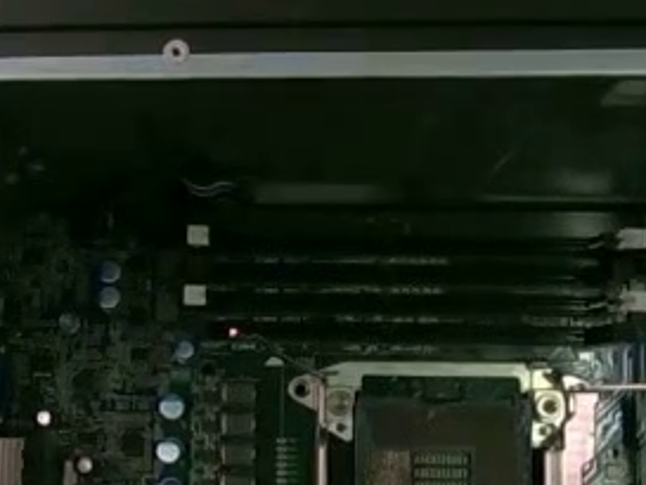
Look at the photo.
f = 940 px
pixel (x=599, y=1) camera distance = 19.1 centimeters
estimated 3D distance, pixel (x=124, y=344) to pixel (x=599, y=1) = 19.0 centimeters
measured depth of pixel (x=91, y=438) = 30.9 centimeters
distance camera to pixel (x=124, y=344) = 31.6 centimeters
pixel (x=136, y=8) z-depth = 18.4 centimeters
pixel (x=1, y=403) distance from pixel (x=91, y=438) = 3.3 centimeters
